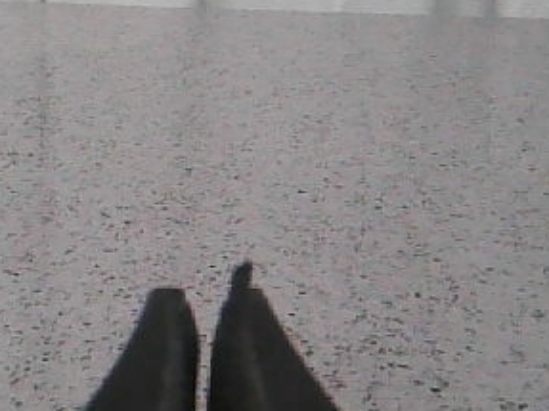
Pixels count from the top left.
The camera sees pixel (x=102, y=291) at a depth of 31 centimetres.
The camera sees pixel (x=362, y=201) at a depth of 38 centimetres.
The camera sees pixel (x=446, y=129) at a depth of 45 centimetres.
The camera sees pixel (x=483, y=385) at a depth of 28 centimetres.
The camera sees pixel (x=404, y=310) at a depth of 31 centimetres.
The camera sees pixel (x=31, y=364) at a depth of 28 centimetres.
